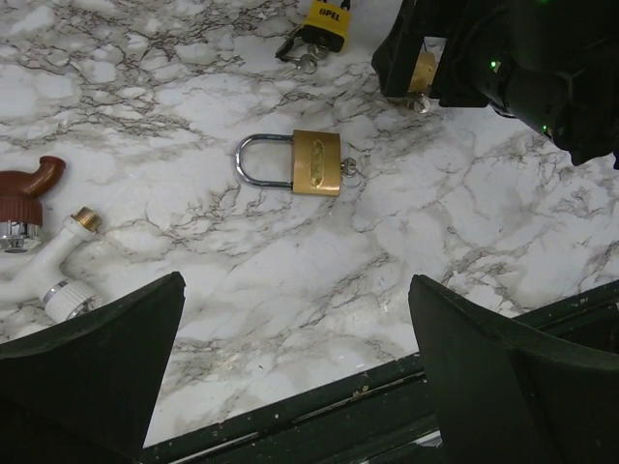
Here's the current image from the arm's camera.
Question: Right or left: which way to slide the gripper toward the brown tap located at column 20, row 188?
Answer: left

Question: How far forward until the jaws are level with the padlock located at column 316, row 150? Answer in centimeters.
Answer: 24.0

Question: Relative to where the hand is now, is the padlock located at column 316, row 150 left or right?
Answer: right

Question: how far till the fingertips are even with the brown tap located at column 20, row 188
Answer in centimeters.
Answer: 15.6

